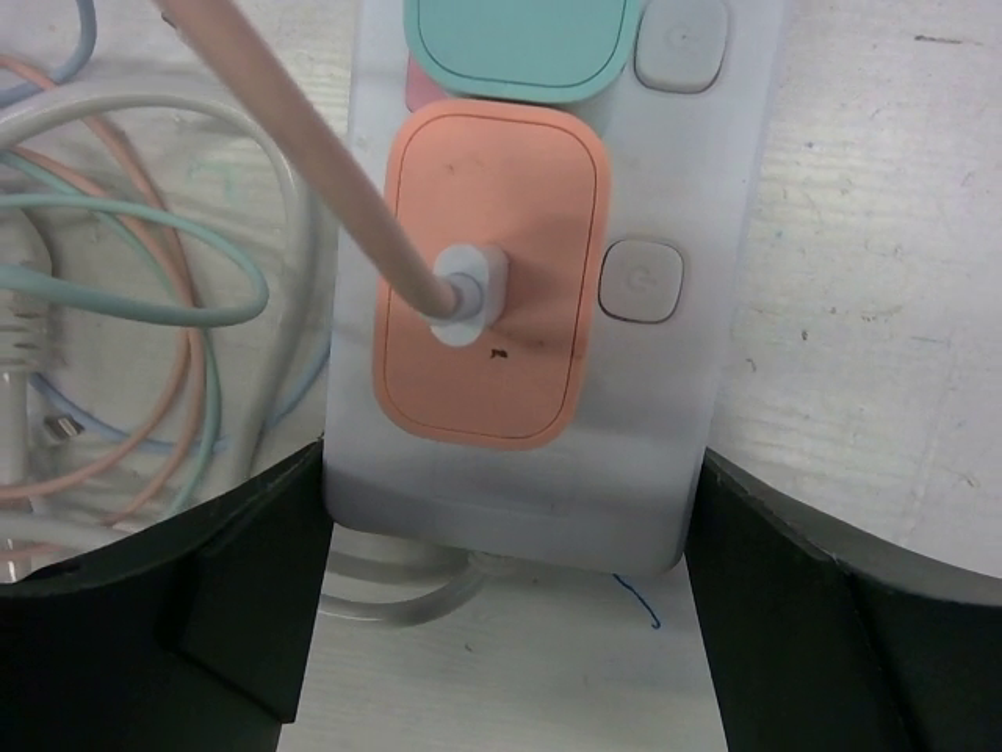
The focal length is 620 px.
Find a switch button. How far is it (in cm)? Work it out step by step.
Location: (642, 270)
Endpoints: (635, 322), (646, 241)
Size in the image = sqrt((646 - 635)^2 + (322 - 241)^2) = 82 px
True size: about 1.5 cm
Depth = focal length * true size / size in the image = 620 * 1.5 / 82 = 11.3 cm
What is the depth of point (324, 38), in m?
0.144
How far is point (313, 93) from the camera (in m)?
0.147
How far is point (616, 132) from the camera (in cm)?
11.2
